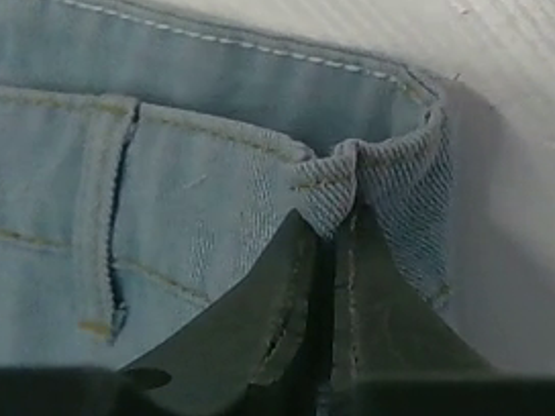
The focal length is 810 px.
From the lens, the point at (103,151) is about 208 millimeters away.
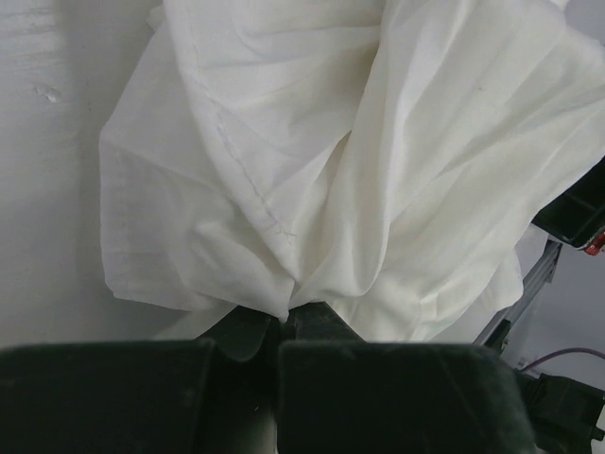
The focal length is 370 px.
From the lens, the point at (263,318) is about 92 millimeters away.
